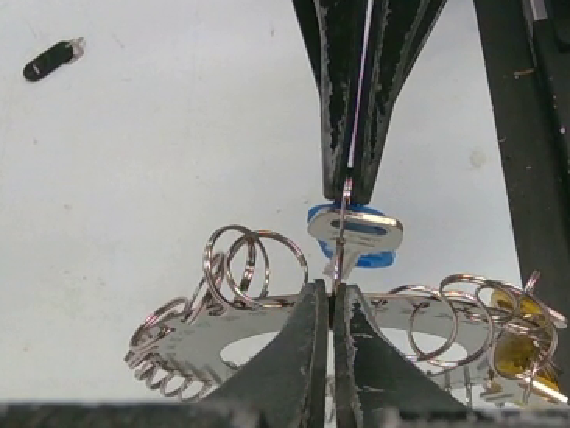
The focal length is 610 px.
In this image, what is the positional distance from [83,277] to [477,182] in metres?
0.288

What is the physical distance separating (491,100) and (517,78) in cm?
2.8

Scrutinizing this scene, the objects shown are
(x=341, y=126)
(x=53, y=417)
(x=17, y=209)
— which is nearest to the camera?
(x=53, y=417)

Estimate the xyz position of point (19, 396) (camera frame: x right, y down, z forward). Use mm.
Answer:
(-178, 123, 424)

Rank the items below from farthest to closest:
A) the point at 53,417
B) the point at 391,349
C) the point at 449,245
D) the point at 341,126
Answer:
the point at 449,245 → the point at 341,126 → the point at 391,349 → the point at 53,417

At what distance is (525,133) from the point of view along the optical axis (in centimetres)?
42.0

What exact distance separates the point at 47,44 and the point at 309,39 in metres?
0.490

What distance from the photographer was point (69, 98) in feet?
1.751

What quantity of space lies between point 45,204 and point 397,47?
1.353ft

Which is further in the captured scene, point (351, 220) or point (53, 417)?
point (351, 220)

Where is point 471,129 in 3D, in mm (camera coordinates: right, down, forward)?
(134, -60, 427)

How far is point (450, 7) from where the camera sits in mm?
477

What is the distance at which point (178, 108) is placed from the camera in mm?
498

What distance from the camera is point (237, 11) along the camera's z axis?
0.529m

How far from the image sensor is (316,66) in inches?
5.76

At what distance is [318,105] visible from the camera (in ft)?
1.524

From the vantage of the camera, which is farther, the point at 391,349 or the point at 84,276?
the point at 84,276

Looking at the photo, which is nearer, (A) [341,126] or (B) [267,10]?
(A) [341,126]

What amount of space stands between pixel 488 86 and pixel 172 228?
10.07 inches

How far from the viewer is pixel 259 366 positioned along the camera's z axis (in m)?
0.093

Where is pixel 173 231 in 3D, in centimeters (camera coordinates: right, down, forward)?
(-8.0, 1.2, 44.9)

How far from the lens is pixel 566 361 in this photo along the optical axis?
34.2cm

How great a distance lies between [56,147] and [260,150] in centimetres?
17.6
